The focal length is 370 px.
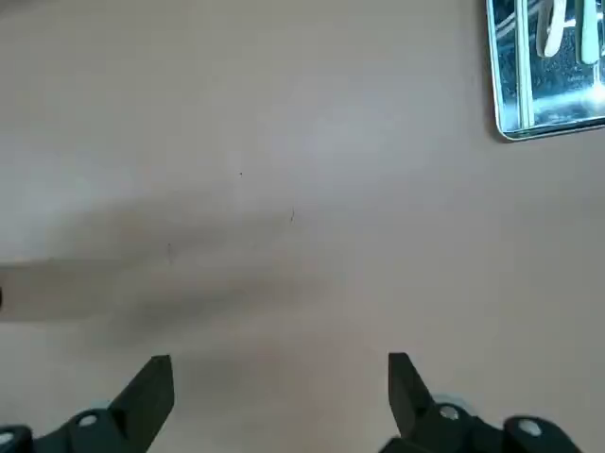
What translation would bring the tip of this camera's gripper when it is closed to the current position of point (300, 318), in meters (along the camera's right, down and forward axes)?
(0.003, 0.086, 0.414)

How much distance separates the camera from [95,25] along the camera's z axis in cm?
51.4

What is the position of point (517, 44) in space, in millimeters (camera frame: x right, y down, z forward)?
(300, -258, 510)

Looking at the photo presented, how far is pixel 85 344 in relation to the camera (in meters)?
0.581

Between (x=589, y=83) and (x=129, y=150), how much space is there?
67.0cm

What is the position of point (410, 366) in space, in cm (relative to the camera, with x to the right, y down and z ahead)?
(3.7, 4.8, 12.6)

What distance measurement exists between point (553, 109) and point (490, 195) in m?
0.149

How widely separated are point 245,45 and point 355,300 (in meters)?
0.408

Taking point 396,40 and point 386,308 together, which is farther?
point 386,308

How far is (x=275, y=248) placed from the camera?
21.85 inches

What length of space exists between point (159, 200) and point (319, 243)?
0.815 feet

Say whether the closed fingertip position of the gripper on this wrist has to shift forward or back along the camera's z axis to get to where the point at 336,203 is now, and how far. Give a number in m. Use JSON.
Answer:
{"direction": "forward", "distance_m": 0.389}

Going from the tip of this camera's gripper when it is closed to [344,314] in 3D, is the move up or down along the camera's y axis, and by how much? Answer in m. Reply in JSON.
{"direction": "down", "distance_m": 0.080}

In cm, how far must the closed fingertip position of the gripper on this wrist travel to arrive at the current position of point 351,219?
40.5

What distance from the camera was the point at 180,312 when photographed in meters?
0.571

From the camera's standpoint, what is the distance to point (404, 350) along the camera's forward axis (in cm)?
57.4

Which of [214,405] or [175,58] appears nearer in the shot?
[175,58]

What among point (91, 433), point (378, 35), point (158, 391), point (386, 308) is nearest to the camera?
point (91, 433)

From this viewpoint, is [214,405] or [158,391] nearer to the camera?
[158,391]

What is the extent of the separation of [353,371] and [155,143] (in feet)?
1.517

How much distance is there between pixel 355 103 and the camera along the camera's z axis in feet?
1.720

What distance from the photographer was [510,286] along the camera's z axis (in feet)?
1.830

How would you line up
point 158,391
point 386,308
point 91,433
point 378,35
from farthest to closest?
point 386,308 → point 378,35 → point 158,391 → point 91,433

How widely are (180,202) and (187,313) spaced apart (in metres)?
0.174

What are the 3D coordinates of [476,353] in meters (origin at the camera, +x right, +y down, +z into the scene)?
(0.273, 0.198, 0.573)

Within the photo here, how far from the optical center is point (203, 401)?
1.939 ft

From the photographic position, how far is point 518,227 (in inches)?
21.47
